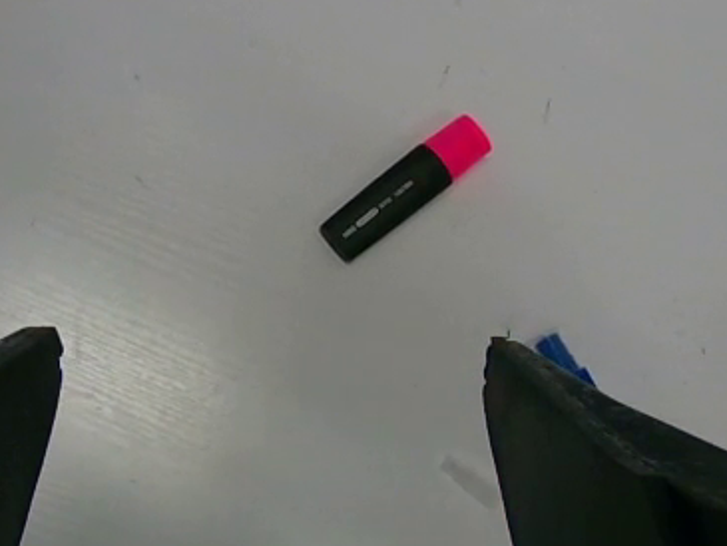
the point at (x=166, y=48) range from camera (cm): 40
straight-line distance the point at (x=174, y=126) to the point at (x=580, y=170) (cm): 23
farther from camera (the point at (x=688, y=148) vs the point at (x=170, y=218)): point at (x=688, y=148)
farther from lens, the point at (x=174, y=126) or the point at (x=580, y=170): point at (x=580, y=170)
